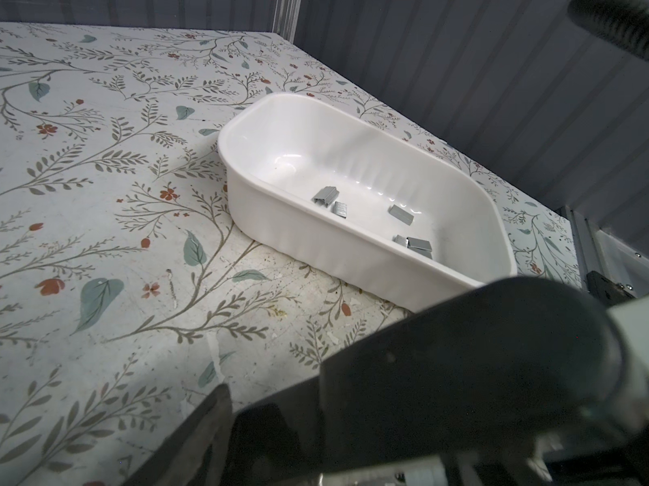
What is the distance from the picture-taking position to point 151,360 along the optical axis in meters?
0.154

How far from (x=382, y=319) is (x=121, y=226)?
0.204 metres

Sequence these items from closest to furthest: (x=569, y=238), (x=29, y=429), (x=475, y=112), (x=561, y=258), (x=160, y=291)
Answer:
(x=29, y=429), (x=160, y=291), (x=561, y=258), (x=569, y=238), (x=475, y=112)

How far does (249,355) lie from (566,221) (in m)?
0.570

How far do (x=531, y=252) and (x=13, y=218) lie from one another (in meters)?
0.514

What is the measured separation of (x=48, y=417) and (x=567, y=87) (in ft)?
2.303

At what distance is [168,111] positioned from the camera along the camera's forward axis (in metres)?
0.305

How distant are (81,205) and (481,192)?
0.344 m

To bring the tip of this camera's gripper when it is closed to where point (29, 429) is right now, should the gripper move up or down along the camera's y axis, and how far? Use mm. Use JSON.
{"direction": "down", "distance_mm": 26}

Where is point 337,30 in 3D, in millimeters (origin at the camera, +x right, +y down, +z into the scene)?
(30, -449, 615)

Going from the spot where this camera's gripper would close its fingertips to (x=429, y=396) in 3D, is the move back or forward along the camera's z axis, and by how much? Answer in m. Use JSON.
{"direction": "back", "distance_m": 0.047}

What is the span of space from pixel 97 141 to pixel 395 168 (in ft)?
0.932

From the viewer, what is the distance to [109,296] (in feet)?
0.554

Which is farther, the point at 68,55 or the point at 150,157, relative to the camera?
the point at 68,55

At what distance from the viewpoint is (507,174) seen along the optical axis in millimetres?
554

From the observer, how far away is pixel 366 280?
21.2 centimetres

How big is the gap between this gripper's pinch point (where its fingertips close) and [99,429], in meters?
0.118

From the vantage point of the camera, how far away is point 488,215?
0.260m

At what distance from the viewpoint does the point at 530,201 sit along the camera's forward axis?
476mm

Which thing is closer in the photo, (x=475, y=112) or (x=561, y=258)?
(x=561, y=258)

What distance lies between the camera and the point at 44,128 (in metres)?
0.236

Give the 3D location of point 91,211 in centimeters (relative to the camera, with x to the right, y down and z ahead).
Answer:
(-16.5, -2.1, 20.1)

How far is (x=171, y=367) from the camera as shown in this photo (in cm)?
15.5

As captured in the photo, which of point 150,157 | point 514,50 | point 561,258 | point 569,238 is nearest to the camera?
point 150,157

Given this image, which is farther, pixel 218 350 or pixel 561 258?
pixel 561 258

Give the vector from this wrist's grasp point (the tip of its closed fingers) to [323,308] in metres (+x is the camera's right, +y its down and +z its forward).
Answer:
(-0.002, -0.004, 0.115)

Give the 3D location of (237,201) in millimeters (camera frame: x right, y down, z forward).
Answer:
(-63, -28, 202)
